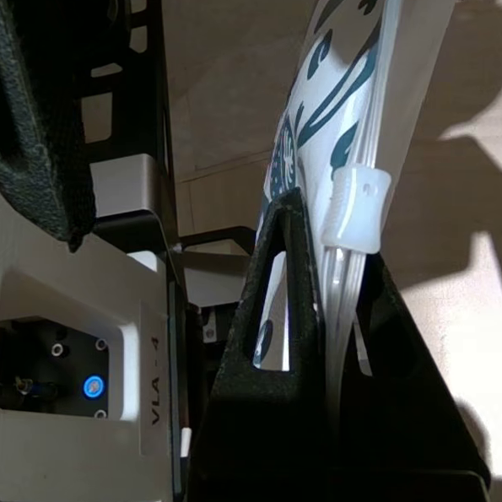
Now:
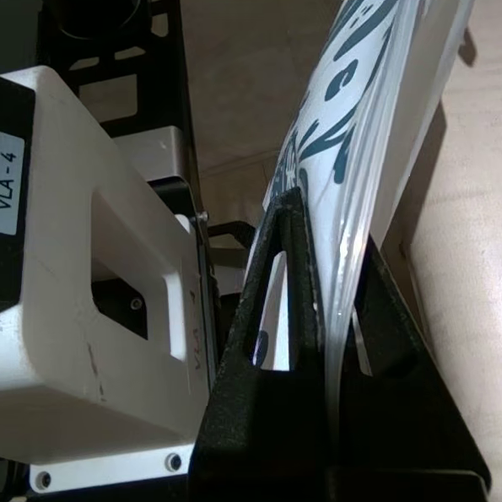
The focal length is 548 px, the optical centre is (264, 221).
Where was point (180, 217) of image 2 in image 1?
[145, 255]
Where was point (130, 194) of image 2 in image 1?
[60, 260]
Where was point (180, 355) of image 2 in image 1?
[133, 414]
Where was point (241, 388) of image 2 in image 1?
on the gripper
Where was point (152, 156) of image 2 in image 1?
[122, 185]
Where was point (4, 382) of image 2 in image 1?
out of view
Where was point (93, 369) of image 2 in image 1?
out of view
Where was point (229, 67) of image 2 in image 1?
[242, 57]
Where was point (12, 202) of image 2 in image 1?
out of view
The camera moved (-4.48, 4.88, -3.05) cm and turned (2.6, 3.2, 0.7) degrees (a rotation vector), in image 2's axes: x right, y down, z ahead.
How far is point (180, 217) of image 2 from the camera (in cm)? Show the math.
In image 1: (145, 255)
Lens distortion: small
Corrected for the turn = (145, 255) rotated by (-2.6, -3.2, -0.7) degrees = (113, 282)
Parallax in x = 113 - 180 = -67 px
Pixels from centre = 113 - 264 = -151 px
Depth = (focal length * move right - pixels from centre * move ahead) / parallax = (548 * (-4.48) - (-151) * (-3.05)) / (-67) = (-2455.04 - 460.55) / (-67) = -2915.59 / (-67) = 43.5 cm
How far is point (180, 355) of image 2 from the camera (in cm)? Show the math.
In image 1: (133, 414)
Lens distortion: small
Corrected for the turn = (133, 414) rotated by (-2.6, -3.2, -0.7) degrees = (100, 447)
Parallax in y = 447 - 355 = 92 px
Pixels from centre = 447 - 221 = 226 px
Depth = (focal length * move down - pixels from centre * move ahead) / parallax = (548 * 4.88 - 226 * (-3.05)) / 92 = (2674.24 - (-689.3)) / 92 = 3363.54 / 92 = 36.6 cm
